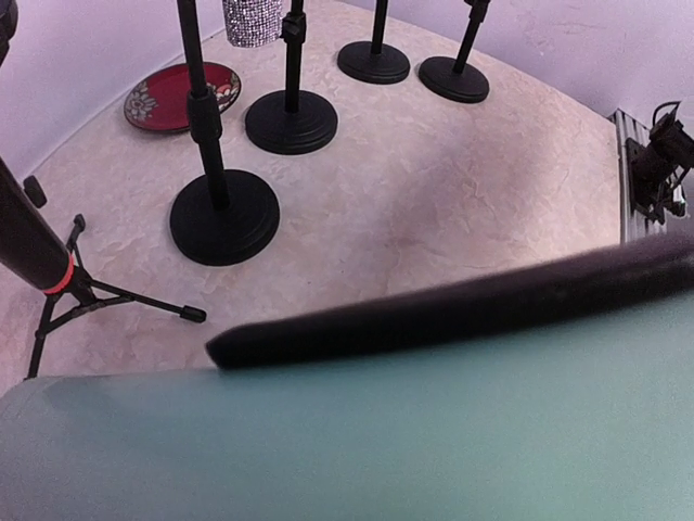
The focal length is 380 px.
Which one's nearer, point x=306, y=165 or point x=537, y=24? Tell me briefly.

For point x=306, y=165 versus point x=537, y=24, closer to the camera is point x=306, y=165.

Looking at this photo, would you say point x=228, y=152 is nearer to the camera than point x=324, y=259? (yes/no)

No.

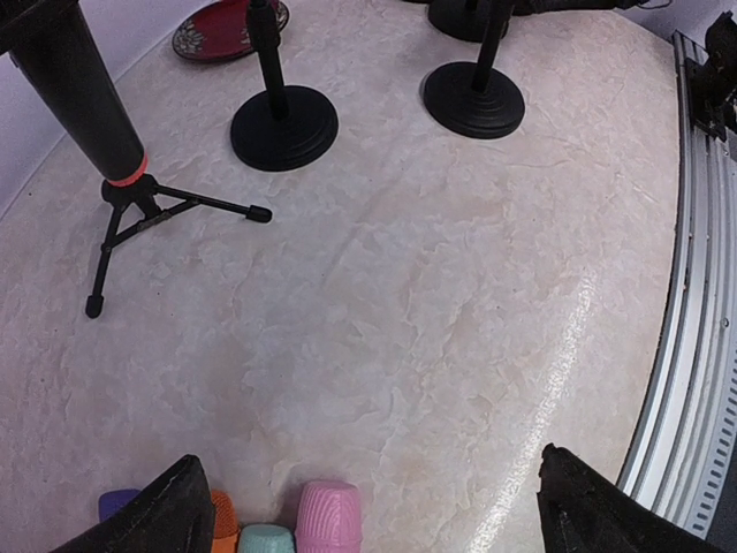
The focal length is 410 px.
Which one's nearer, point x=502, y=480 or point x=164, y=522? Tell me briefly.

For point x=502, y=480 versus point x=164, y=522, closer to the camera is point x=164, y=522.

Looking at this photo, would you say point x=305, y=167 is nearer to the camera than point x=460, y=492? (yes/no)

No.

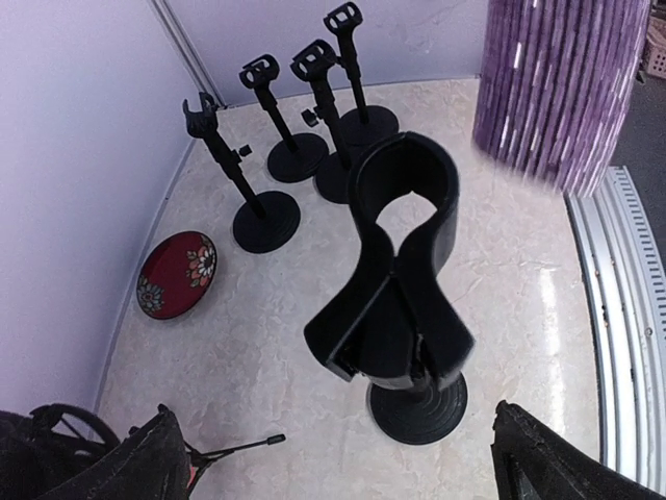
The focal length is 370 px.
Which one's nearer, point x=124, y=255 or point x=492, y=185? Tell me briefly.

For point x=124, y=255 versus point x=492, y=185, closer to the camera is point x=492, y=185.

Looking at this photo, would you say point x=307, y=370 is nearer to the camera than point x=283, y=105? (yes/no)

Yes.

